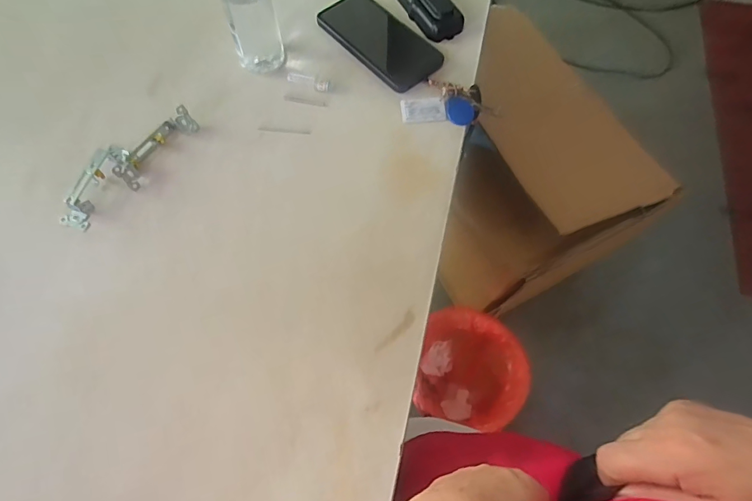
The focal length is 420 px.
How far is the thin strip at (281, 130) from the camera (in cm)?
47.4
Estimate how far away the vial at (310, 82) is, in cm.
49.2
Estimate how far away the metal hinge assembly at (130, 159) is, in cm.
45.1
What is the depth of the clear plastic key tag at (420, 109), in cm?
46.9
